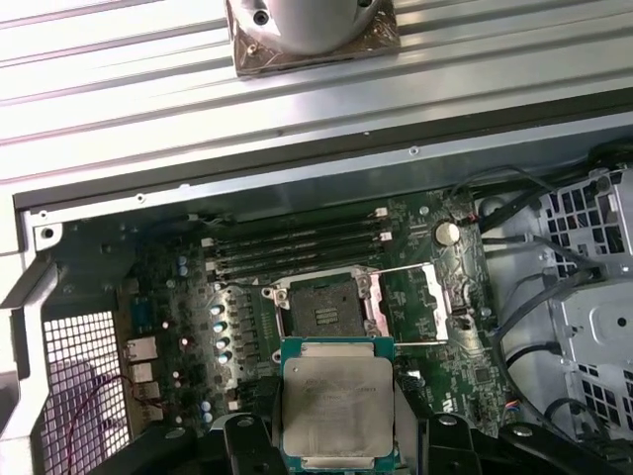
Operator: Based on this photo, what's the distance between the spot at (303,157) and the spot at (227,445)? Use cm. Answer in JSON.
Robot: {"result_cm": 13.4}
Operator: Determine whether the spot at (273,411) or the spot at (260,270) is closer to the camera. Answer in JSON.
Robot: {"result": "spot at (273,411)"}
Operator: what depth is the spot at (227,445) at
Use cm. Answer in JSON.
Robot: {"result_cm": 10.1}
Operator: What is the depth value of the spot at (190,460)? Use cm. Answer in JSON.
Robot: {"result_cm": 10.2}
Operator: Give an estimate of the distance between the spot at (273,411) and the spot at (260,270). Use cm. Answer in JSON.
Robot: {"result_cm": 21.6}
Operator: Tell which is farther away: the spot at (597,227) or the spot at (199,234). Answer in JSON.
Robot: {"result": "spot at (199,234)"}
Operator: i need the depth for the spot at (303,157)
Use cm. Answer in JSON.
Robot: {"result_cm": 19.4}
